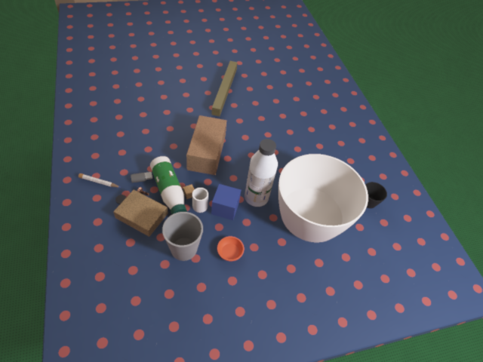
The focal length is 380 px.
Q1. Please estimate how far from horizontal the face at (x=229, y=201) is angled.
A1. 1 deg

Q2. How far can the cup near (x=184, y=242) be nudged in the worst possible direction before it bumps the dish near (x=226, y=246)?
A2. 36 millimeters

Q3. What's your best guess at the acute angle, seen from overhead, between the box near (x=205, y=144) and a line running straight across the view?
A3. 81 deg

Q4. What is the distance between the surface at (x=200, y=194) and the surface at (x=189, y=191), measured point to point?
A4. 24 millimeters

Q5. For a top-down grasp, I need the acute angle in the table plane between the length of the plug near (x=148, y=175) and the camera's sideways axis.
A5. 15 deg

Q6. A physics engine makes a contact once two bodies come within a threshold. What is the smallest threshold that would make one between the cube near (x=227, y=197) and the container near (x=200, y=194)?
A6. 12 millimeters

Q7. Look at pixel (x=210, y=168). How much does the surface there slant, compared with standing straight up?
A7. 0 deg

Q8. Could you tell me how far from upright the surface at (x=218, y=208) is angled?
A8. 0 deg

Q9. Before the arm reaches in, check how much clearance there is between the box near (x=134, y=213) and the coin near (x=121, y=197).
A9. 7 millimeters

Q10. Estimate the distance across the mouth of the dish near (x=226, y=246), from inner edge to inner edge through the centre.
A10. 46 millimeters

